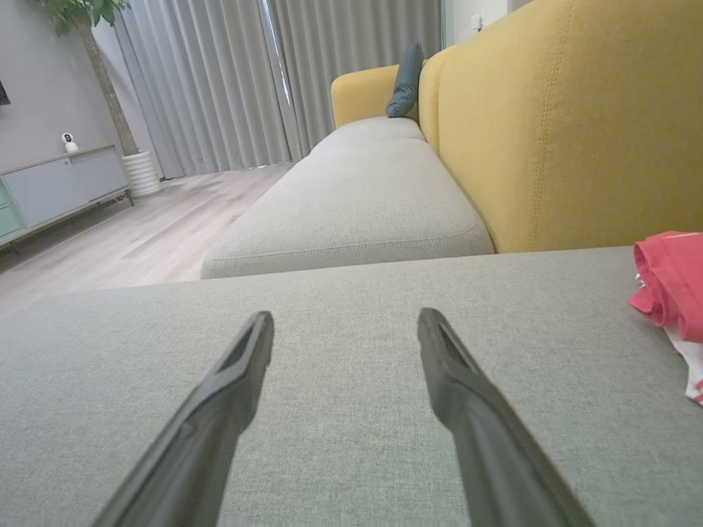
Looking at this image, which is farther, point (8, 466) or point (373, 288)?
point (373, 288)

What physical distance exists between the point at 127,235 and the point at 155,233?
0.760 ft

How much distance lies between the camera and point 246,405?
0.079 m

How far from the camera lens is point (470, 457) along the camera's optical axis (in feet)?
0.230

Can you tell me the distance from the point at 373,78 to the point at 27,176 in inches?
91.82

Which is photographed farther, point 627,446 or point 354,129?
point 354,129

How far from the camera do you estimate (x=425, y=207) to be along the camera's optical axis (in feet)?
2.314

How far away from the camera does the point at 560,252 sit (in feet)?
1.441

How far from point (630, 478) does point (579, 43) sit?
0.487 meters

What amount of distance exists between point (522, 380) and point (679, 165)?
44.5 centimetres

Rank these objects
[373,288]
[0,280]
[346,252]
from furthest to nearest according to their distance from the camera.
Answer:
1. [0,280]
2. [346,252]
3. [373,288]

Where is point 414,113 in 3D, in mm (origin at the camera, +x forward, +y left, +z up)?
(2388, -402, 956)

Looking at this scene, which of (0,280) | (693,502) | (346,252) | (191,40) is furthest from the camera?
(191,40)

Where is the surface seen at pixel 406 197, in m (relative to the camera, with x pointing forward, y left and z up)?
(0.751, -0.111, 0.132)

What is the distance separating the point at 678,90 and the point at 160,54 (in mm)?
4292

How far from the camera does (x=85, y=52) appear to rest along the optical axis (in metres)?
3.074

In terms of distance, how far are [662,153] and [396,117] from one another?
2075 millimetres

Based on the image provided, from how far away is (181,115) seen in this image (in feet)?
12.532

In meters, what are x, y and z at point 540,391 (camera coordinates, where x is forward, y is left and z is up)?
(0.234, -0.124, -0.084)

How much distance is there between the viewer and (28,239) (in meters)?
2.523

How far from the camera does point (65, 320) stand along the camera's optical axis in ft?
1.468

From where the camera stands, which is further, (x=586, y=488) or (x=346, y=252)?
(x=346, y=252)

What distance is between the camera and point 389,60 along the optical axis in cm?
346.4
